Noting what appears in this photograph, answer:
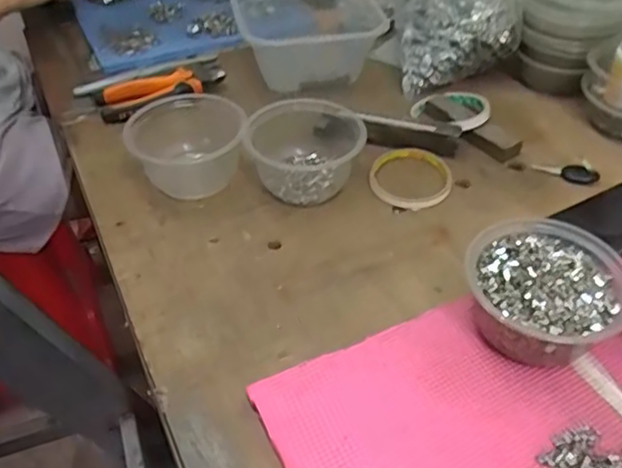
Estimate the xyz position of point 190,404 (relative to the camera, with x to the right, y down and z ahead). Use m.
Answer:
(-0.087, 0.123, 0.439)

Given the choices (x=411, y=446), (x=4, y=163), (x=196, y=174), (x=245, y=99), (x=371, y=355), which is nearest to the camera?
(x=411, y=446)

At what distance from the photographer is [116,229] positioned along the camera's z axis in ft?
1.837

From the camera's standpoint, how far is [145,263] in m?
0.531

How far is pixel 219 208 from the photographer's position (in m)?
0.587

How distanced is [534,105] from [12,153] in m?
0.736

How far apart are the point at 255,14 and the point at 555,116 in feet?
1.298

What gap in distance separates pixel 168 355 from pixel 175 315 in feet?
0.119

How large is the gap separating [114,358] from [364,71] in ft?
2.816

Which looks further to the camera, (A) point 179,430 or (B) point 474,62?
(B) point 474,62

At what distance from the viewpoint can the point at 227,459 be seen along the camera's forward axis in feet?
1.341

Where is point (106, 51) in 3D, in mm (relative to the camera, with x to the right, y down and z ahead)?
(-271, -242, 810)

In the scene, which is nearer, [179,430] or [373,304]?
[179,430]

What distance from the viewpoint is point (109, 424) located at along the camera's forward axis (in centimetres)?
101.9

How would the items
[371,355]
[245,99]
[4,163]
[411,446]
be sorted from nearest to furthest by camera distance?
[411,446] → [371,355] → [245,99] → [4,163]

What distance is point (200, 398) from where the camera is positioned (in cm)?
44.2

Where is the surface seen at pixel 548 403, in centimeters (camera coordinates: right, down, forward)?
(16.4, 11.8, 42.2)

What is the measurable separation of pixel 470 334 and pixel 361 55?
40.6cm

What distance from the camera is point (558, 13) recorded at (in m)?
0.673

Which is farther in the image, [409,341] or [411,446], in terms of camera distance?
[409,341]

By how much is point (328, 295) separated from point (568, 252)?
18.8cm

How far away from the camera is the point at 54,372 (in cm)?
88.5

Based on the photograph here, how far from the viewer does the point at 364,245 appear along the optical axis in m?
0.550
